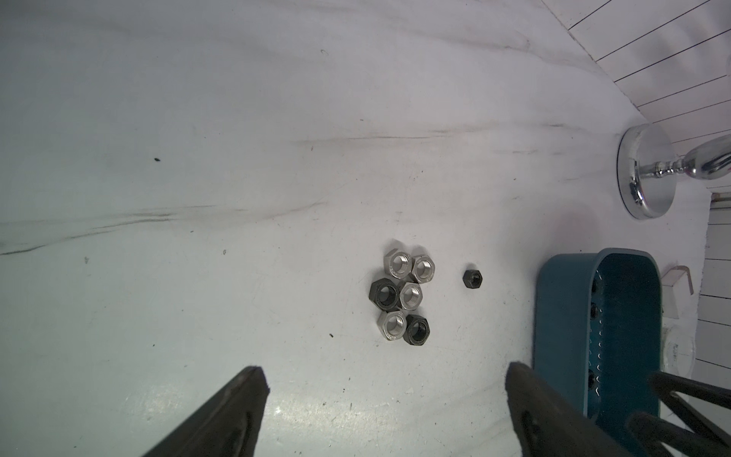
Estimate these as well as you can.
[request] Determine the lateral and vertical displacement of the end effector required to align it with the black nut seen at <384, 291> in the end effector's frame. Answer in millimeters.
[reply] 8 mm to the right / 64 mm down
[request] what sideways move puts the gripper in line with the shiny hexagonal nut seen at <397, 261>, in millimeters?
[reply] 21 mm to the right
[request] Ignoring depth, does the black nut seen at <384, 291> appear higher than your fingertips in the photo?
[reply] yes
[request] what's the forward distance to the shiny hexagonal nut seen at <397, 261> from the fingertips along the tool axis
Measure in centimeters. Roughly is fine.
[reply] 14 cm
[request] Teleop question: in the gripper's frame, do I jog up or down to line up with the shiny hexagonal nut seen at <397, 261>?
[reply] down
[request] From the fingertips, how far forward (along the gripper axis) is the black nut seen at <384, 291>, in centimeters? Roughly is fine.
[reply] 12 cm
